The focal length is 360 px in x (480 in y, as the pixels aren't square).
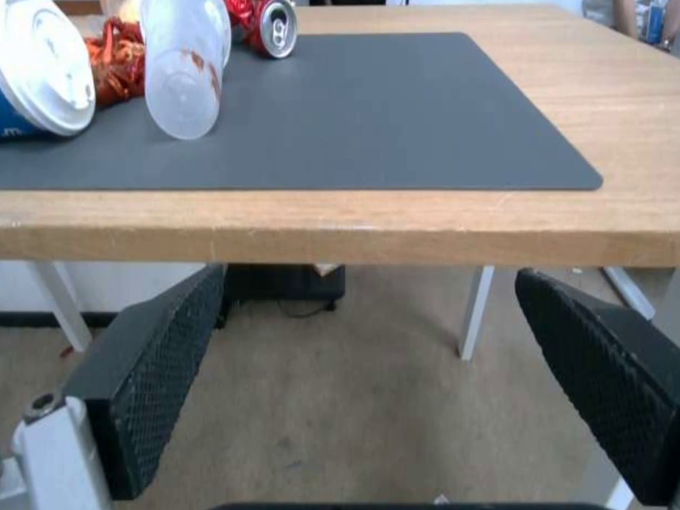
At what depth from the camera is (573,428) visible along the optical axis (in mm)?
949

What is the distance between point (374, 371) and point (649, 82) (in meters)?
0.835

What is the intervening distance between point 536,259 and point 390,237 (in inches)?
3.44

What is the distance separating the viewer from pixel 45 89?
27.4 cm

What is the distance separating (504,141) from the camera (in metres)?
0.287

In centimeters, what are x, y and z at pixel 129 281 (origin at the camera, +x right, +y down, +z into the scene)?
(-65.8, 6.1, 109.9)

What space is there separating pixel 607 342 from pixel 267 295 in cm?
116.5

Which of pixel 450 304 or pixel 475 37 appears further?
pixel 450 304

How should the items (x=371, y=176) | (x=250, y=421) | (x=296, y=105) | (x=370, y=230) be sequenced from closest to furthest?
1. (x=370, y=230)
2. (x=371, y=176)
3. (x=296, y=105)
4. (x=250, y=421)

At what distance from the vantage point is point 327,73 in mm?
434

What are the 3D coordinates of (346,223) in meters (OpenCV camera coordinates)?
(0.004, -0.014, 0.218)

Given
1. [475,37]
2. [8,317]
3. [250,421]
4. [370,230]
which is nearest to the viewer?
[370,230]

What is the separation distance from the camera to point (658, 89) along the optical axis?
1.179 ft

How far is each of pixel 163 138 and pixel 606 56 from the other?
0.526 m

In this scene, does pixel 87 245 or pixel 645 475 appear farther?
pixel 87 245

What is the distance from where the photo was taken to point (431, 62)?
454 mm

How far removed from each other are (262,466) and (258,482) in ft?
0.107

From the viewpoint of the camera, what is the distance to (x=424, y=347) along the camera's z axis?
3.716 ft

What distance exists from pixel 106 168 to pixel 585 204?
0.342 metres

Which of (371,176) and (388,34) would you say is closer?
(371,176)

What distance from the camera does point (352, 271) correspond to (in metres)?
1.379

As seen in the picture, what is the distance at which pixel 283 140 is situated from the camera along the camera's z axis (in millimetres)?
305

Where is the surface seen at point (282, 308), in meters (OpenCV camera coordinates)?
(-0.202, 0.141, 1.247)
